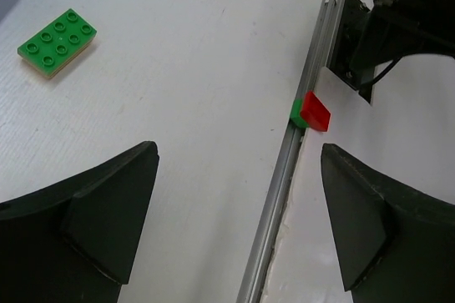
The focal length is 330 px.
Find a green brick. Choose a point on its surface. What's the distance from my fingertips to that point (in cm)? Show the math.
Where the fingertips would meet: at (237, 150), depth: about 14.9 cm
Green brick: at (63, 39), depth: about 30.4 cm
Ahead = object depth - fingertip depth = 30.4 - 14.9 = 15.5 cm
Right of the fingertips: about -16.8 cm
Down from the fingertips: about -8.6 cm
Total distance = sqrt(ahead^2 + right^2 + down^2) = sqrt(15.5^2 + (-16.8)^2 + (-8.6)^2) = 24.4 cm
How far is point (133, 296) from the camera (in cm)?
31.3
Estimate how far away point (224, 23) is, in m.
0.45
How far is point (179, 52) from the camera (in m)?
0.40
